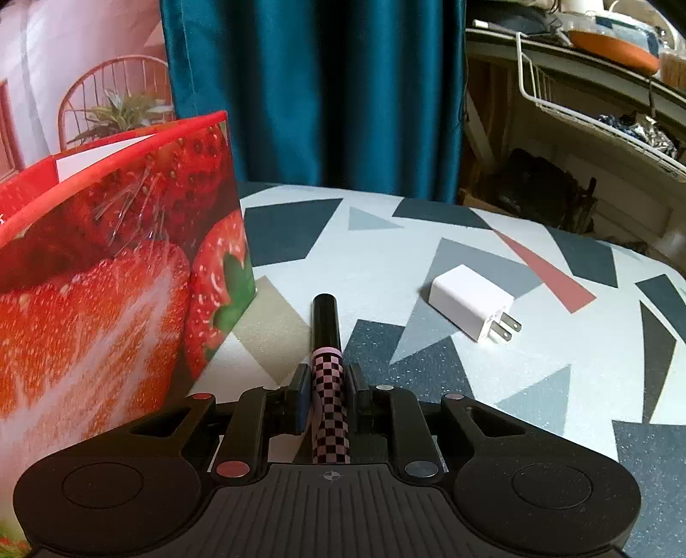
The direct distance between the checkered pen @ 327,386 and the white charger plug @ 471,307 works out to 0.11 meters.
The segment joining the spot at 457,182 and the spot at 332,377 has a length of 0.53 meters.
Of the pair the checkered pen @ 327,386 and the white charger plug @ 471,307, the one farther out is the white charger plug.
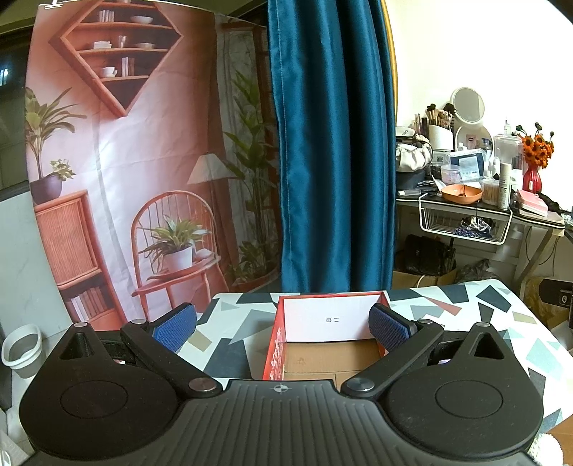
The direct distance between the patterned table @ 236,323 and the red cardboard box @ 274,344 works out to 0.28 meters.
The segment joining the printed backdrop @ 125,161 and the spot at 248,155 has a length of 0.64 meters.
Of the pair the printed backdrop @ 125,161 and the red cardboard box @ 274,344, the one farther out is the printed backdrop.
